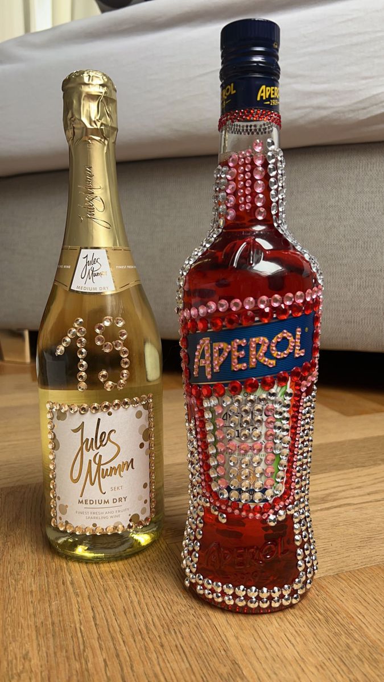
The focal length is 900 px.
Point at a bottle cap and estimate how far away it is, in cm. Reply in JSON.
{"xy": [250, 65], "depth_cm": 45.2}
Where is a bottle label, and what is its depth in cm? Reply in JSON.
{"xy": [102, 466], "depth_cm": 52.1}
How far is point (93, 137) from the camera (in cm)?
51.3
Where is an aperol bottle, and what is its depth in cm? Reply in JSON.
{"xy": [251, 354], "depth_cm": 46.5}
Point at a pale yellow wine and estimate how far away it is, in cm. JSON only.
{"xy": [99, 357], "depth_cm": 53.0}
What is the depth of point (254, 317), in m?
0.462
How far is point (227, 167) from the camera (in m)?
0.479
